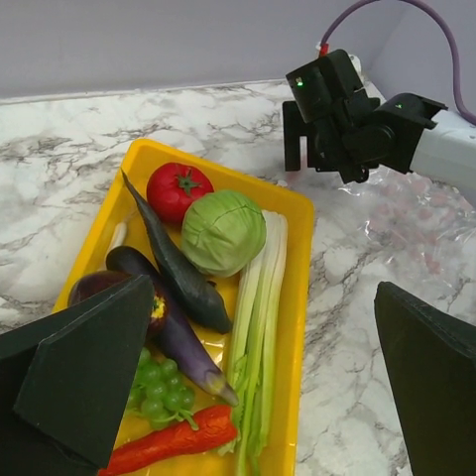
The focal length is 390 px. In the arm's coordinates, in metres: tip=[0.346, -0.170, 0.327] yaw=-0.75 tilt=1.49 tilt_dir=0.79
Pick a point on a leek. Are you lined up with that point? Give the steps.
Leek: at (250, 372)
Spot straight below the gripper: (160, 415)
Gap right in the picture ≈ 0.090 m
Gap up in the picture ≈ 0.055 m
Picture right, in the arm's axes = (cos(yaw), sin(yaw)) = (cos(-0.75), sin(-0.75)) = (0.732, -0.682)
Picture up, in the arm's axes = (-sin(yaw), cos(yaw)) = (0.682, 0.732)
Move = gap right × picture right + gap up × picture up = 0.090 × (0.732, -0.682) + 0.055 × (0.682, 0.732) = (0.103, -0.021) m
Target = tip + move = (0.346, -0.170) + (0.103, -0.021) = (0.449, -0.191) m
Distance to move = √(0.103² + (-0.021)²) = 0.105 m
Lined up (within 0.02 m)? 0.105 ≥ 0.02, so no
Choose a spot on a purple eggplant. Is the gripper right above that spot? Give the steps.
Purple eggplant: at (178, 341)
Spot straight below the gripper: (160, 415)
Gap right in the picture ≈ 0.007 m
Gap up in the picture ≈ 0.072 m
Picture right, in the arm's axes = (cos(yaw), sin(yaw)) = (cos(-0.75), sin(-0.75)) = (0.732, -0.682)
Picture up, in the arm's axes = (-sin(yaw), cos(yaw)) = (0.682, 0.732)
Move = gap right × picture right + gap up × picture up = 0.007 × (0.732, -0.682) + 0.072 × (0.682, 0.732) = (0.054, 0.048) m
Target = tip + move = (0.346, -0.170) + (0.054, 0.048) = (0.400, -0.122) m
Distance to move = √(0.054² + 0.048²) = 0.072 m
Lined up (within 0.02 m)? 0.072 ≥ 0.02, so no
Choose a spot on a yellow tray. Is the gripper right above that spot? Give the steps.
Yellow tray: at (147, 154)
Spot straight below the gripper: (160, 415)
Gap right in the picture ≈ -0.067 m
Gap up in the picture ≈ 0.295 m
Picture right, in the arm's axes = (cos(yaw), sin(yaw)) = (cos(-0.75), sin(-0.75)) = (0.732, -0.682)
Picture up, in the arm's axes = (-sin(yaw), cos(yaw)) = (0.682, 0.732)
Move = gap right × picture right + gap up × picture up = -0.067 × (0.732, -0.682) + 0.295 × (0.682, 0.732) = (0.152, 0.262) m
Target = tip + move = (0.346, -0.170) + (0.152, 0.262) = (0.498, 0.092) m
Distance to move = √(0.152² + 0.262²) = 0.303 m
Lined up (within 0.02 m)? 0.303 ≥ 0.02, so no
